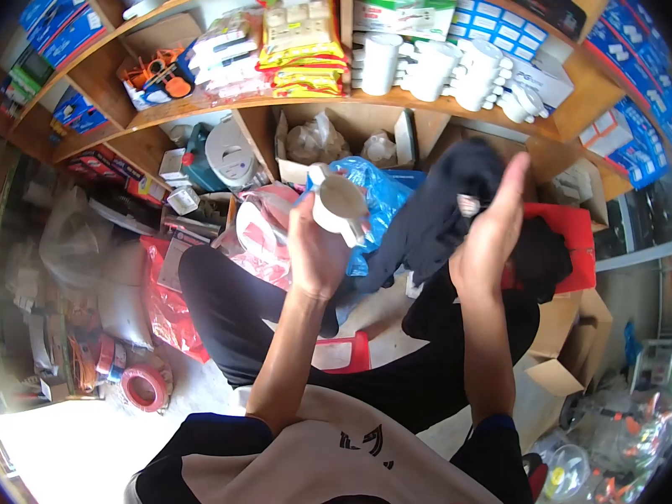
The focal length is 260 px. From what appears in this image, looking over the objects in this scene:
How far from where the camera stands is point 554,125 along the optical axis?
1.504 feet

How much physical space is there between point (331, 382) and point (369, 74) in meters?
0.644

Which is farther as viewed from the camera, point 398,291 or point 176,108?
point 398,291

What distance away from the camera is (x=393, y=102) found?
48.4cm

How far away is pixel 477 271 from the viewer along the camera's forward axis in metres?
0.202

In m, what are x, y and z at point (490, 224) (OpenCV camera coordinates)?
(0.124, -0.022, 0.179)

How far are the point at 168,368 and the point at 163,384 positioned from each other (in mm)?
128

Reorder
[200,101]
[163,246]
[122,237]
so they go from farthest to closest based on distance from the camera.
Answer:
[122,237]
[163,246]
[200,101]

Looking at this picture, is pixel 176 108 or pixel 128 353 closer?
pixel 176 108

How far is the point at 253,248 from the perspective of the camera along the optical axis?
0.874m

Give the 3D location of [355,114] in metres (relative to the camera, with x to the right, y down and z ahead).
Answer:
(0.068, -0.463, 0.782)

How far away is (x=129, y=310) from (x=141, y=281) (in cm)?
19.5

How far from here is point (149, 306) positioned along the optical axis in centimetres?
92.4

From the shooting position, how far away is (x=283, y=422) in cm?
31.3

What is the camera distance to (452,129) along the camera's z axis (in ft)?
2.418

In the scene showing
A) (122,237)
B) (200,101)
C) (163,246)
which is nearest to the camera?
(200,101)

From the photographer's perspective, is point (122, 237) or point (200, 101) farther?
point (122, 237)

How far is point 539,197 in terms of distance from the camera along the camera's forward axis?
712 millimetres

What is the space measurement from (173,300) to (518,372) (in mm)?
1570

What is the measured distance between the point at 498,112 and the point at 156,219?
1452 mm

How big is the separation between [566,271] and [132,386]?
1.760m

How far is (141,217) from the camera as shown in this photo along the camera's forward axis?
1.008 m

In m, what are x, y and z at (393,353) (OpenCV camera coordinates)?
(0.239, 0.420, 0.992)
